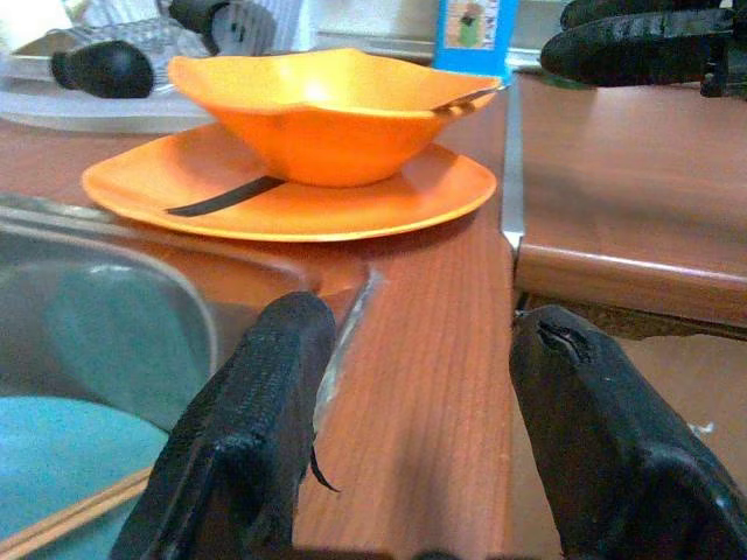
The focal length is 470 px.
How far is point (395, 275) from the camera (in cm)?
23.0
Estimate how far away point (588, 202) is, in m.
0.32
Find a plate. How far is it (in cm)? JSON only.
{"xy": [293, 198], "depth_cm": 27.7}
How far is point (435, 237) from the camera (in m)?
0.26
